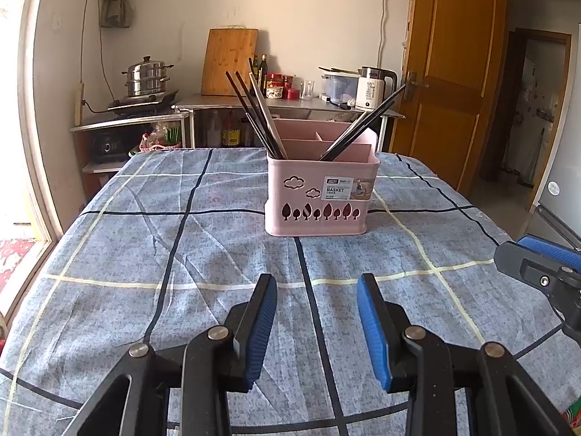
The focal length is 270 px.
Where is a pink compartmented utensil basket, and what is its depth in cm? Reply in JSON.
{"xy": [316, 197], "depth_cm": 35.7}
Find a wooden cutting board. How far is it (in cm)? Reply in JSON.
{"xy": [229, 47], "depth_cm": 136.5}
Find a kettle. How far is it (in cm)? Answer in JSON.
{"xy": [372, 82], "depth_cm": 126.8}
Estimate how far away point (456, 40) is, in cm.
128.0
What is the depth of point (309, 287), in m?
0.29
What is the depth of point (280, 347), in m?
0.22
